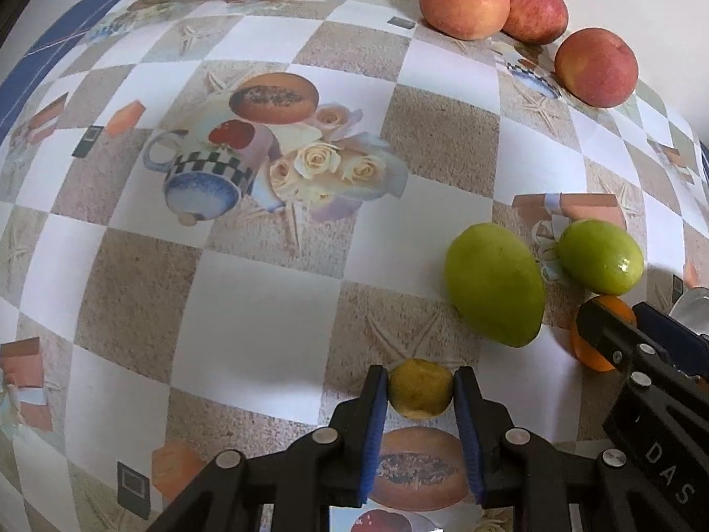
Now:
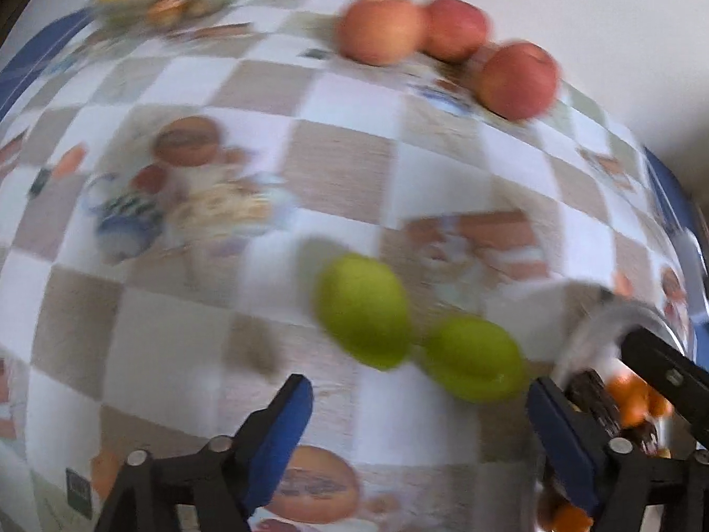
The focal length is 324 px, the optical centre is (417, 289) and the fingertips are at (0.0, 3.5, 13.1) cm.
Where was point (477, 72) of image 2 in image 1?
[554, 55]
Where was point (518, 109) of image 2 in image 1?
[600, 95]
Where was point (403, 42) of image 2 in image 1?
[492, 18]
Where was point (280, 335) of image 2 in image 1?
[398, 307]
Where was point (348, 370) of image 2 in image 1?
[470, 345]
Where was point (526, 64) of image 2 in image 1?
[608, 52]
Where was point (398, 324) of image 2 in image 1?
[535, 297]
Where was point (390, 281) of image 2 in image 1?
[525, 252]
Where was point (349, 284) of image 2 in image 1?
[491, 255]
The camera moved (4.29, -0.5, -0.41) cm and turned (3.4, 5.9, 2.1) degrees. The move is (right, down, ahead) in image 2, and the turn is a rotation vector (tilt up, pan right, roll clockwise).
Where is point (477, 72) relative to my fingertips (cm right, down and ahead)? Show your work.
Match in image 1: (554, 55)
Lens distortion: too large to triangulate
Depth ≈ 23.7 cm
Right of the camera ≈ 5.3 cm
Down from the camera ≈ -19.3 cm
From the fingertips = (right, down, depth) - fingertips = (5.3, -19.3, 23.7) - (0.0, 3.5, 13.1) = (5.3, -22.8, 10.6) cm
Between the fingers? no
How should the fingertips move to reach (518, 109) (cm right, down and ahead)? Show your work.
Match in image 1: (600, 95)
Lens distortion: too large to triangulate
Depth ≈ 23.9 cm
Right of the camera ≈ 8.8 cm
Down from the camera ≈ -15.6 cm
From the fingertips = (right, down, depth) - fingertips = (8.8, -15.6, 23.9) - (0.0, 3.5, 13.1) = (8.8, -19.1, 10.8) cm
Between the fingers? no
